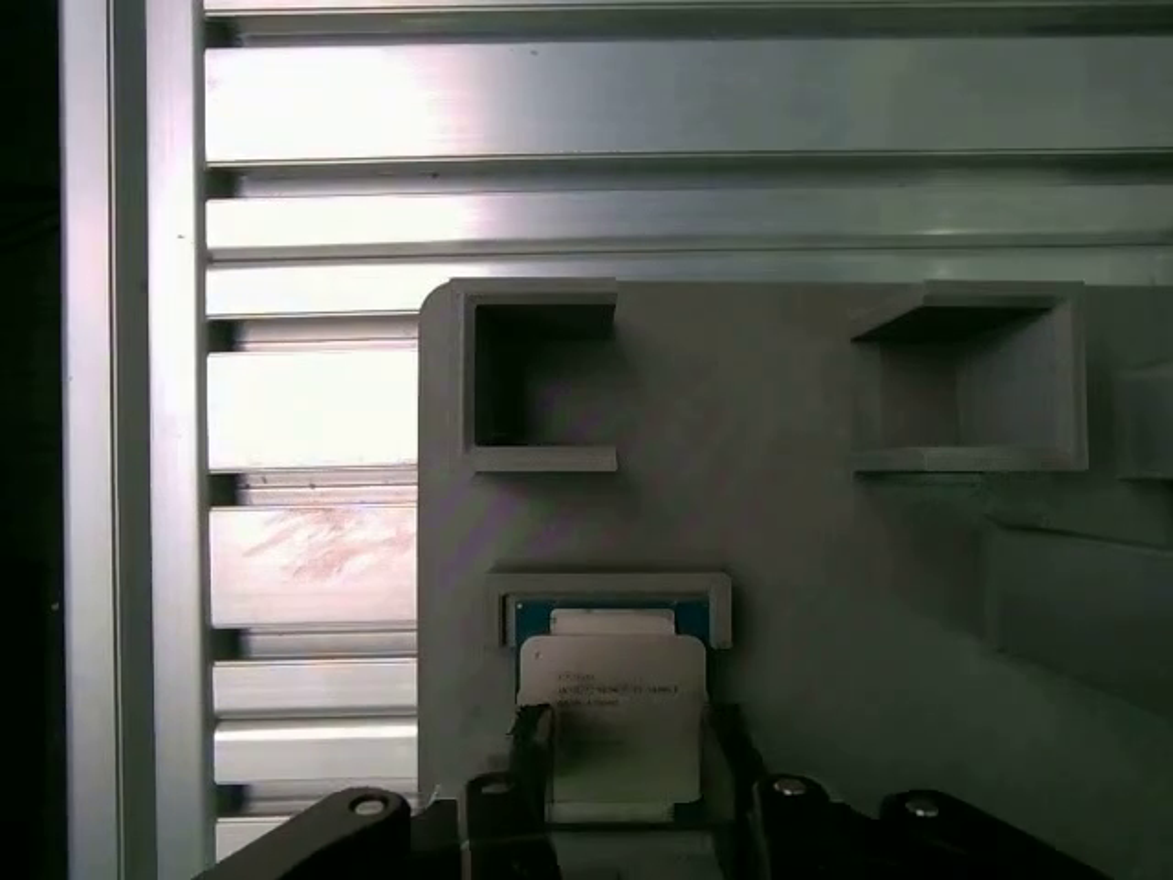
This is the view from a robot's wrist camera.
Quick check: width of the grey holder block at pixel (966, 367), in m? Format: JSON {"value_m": 0.050}
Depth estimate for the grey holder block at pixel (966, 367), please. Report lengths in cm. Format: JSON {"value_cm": 17.4}
